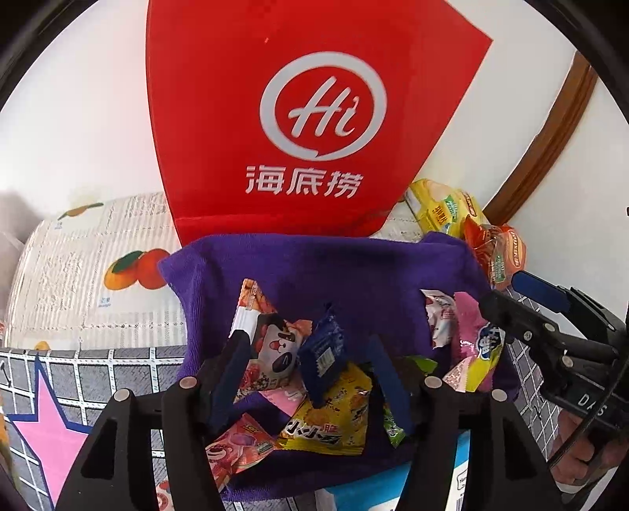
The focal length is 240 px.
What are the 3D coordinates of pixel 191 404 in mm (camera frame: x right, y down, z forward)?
(-38, 43, 63)

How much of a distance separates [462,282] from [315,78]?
0.910 feet

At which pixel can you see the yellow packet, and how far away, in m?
[330, 417], 0.134 m

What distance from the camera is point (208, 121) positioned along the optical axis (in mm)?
117

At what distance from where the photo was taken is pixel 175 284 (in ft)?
0.575

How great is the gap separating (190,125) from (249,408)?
200mm

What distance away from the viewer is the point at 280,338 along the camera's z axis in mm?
139

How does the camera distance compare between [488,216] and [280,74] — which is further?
[488,216]

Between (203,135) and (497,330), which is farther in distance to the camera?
(497,330)

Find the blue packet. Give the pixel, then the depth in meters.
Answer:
(322, 350), 0.137 meters

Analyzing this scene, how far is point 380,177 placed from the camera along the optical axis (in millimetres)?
191

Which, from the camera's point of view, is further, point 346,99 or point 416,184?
point 416,184

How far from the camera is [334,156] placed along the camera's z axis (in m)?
0.163

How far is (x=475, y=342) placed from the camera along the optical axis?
0.583 ft

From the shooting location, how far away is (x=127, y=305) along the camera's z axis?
0.578ft

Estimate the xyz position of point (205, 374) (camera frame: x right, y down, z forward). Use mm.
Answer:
(-39, 37, 78)

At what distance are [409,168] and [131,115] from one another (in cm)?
29.1

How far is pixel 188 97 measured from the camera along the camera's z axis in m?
0.098

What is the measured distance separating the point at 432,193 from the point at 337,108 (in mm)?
248
